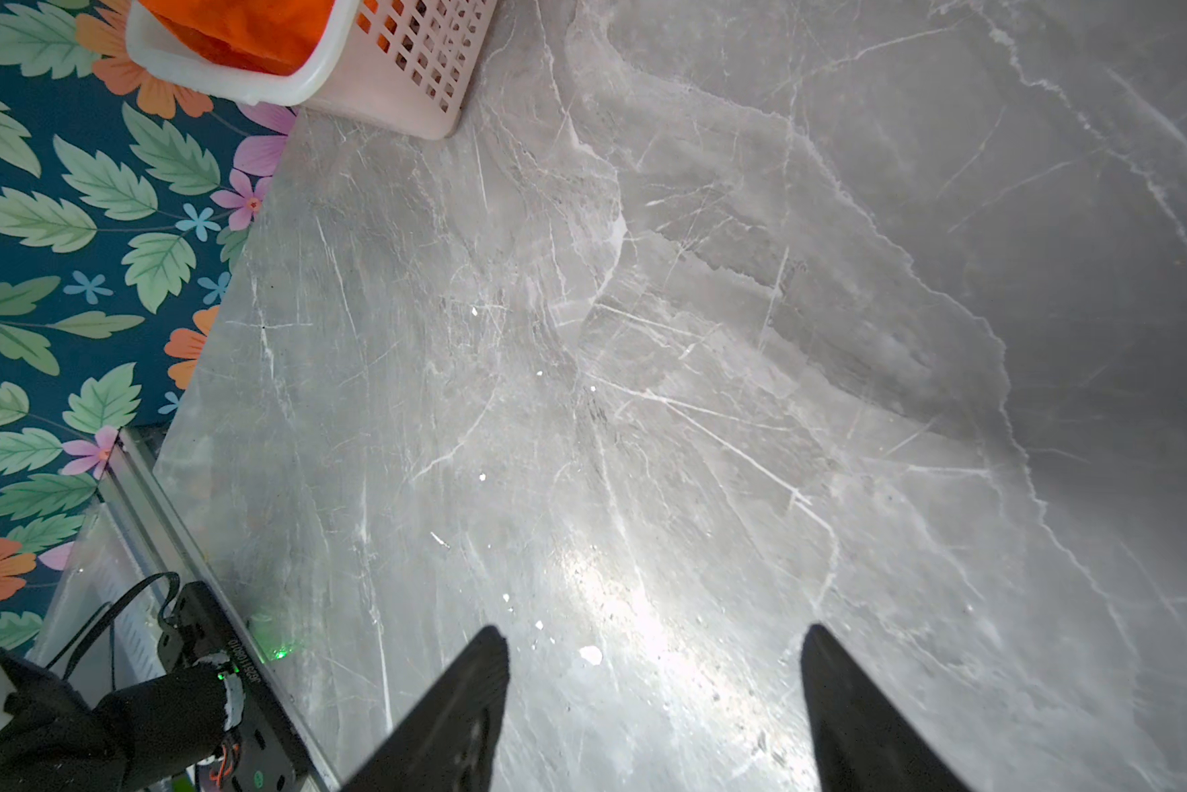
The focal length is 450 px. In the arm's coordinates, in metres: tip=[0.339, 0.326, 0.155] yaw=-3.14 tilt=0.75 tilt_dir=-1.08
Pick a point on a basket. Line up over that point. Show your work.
Basket: at (387, 71)
Where the gripper would land: (757, 550)
Offset right in the image ≈ -0.187 m
Offset up in the image ≈ 0.251 m
Image right, in the arm's axes = (cos(yaw), sin(yaw)) = (cos(-3.14), sin(-3.14)) = (-1.000, -0.002)
Image up, in the arm's axes = (-sin(yaw), cos(yaw)) = (0.002, -1.000)
Move = offset right × image right + offset up × image up = -0.187 × (-1.000, -0.002) + 0.251 × (0.002, -1.000) = (0.188, -0.251) m
Goal = tip + move = (0.339, 0.326) + (0.188, -0.251) = (0.527, 0.075) m
Distance to move = √(0.188² + (-0.251)²) = 0.314 m
Lined up before moving (within 0.02 m)? 0.314 ≥ 0.02, so no
